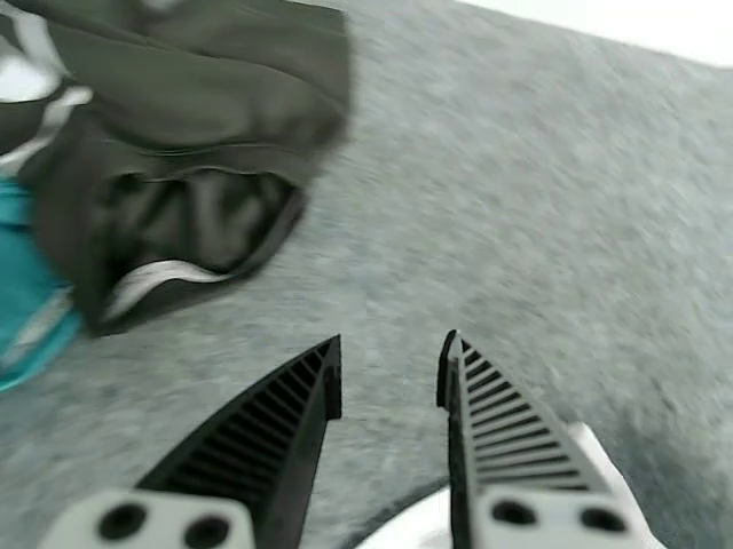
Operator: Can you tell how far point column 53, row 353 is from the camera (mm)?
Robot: I'd estimate 236 millimetres.
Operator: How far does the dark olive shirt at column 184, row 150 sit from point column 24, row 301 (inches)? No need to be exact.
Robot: The distance is about 4 inches.
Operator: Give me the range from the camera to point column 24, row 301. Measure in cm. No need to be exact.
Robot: The depth is 24 centimetres.
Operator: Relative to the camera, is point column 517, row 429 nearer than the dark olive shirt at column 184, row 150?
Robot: Yes.
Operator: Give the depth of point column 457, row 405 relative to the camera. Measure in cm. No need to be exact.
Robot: 10 centimetres, roughly.
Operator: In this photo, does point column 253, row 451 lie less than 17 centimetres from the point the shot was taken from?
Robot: Yes.
